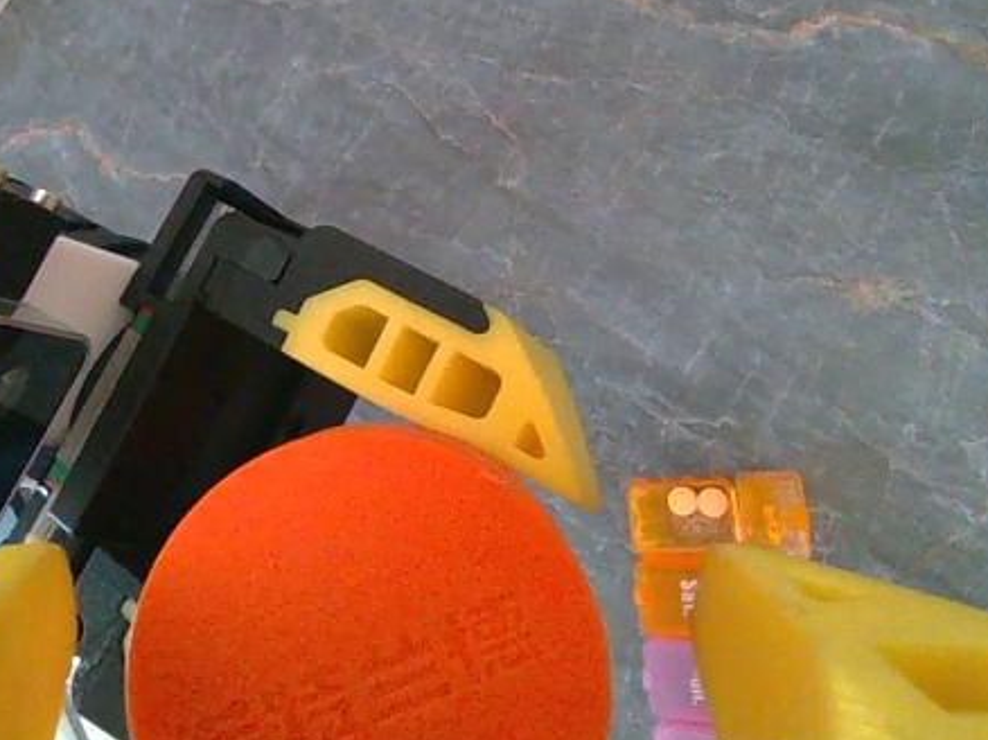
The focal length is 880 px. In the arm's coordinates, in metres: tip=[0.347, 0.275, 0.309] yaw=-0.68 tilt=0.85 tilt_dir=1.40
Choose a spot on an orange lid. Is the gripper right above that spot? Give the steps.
Orange lid: pixel (368, 623)
Spot straight below the gripper: (384, 586)
Error right in the picture ≈ 0.001 m
Error up in the picture ≈ -0.003 m
Picture right, in the arm's axes = (cos(yaw), sin(yaw)) = (cos(-0.68), sin(-0.68)) = (0.778, -0.629)
Picture up, in the arm's axes = (-sin(yaw), cos(yaw)) = (0.629, 0.778)
Move = error right * picture right + error up * picture up = 0.001 * (0.778, -0.629) + (-0.003) * (0.629, 0.778) = (-0.001, -0.003) m
Target = tip + move = (0.347, 0.275) + (-0.001, -0.003) = (0.346, 0.272) m
Distance to move = sqrt((-0.001)^2 + (-0.003)^2) = 0.003 m
Lined up (within 0.02 m)? 0.003 < 0.02, so yes
